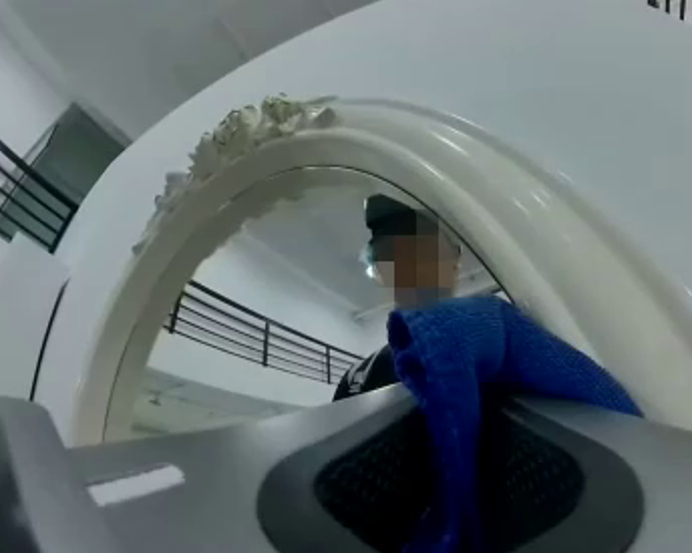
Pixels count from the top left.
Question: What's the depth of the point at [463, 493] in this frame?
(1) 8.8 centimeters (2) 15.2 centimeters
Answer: 1

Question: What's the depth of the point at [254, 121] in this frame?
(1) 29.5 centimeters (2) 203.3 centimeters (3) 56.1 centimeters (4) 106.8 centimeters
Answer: 1

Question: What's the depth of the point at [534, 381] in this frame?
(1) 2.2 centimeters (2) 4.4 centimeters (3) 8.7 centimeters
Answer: 3

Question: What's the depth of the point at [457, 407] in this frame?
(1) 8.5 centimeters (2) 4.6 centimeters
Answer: 1

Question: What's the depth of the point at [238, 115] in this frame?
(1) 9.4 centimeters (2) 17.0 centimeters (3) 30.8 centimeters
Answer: 3

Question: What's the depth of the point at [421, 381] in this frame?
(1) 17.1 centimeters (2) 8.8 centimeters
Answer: 2

